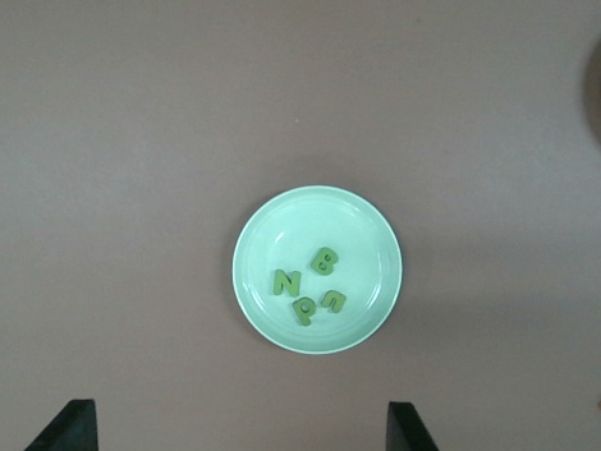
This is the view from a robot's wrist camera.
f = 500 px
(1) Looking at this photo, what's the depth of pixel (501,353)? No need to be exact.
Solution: 631 mm
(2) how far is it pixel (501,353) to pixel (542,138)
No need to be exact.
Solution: 271 mm
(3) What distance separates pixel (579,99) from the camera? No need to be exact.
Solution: 628 mm
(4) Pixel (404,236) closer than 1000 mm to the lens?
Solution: yep
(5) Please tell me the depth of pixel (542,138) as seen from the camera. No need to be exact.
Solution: 626 mm
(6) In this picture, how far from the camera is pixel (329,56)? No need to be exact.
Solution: 603 mm
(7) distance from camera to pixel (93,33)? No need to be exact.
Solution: 581 mm
